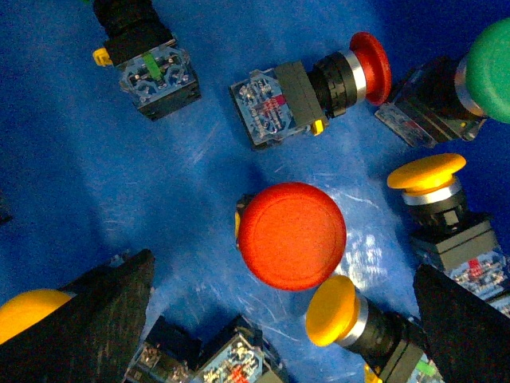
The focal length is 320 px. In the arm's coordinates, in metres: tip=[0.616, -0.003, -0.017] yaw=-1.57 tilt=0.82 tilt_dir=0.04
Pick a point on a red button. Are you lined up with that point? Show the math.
Red button: pixel (291, 234)
Spot straight below the gripper: (281, 263)
Offset right in the image: about 0.003 m
Offset up in the image: about 0.010 m
Image right, in the arm's axes = (cos(yaw), sin(yaw)) = (cos(-1.57), sin(-1.57)) = (0.001, -1.000)
Image up, in the arm's axes = (-sin(yaw), cos(yaw)) = (1.000, 0.001)
Move = offset right * image right + offset up * image up = 0.003 * (0.001, -1.000) + 0.010 * (1.000, 0.001) = (0.010, -0.003) m
Goal = tip + move = (0.616, -0.003) + (0.010, -0.003) = (0.626, -0.006) m
Length of the move = sqrt(0.010^2 + (-0.003)^2) = 0.010 m
Lined up (within 0.02 m)? 0.010 < 0.02, so yes
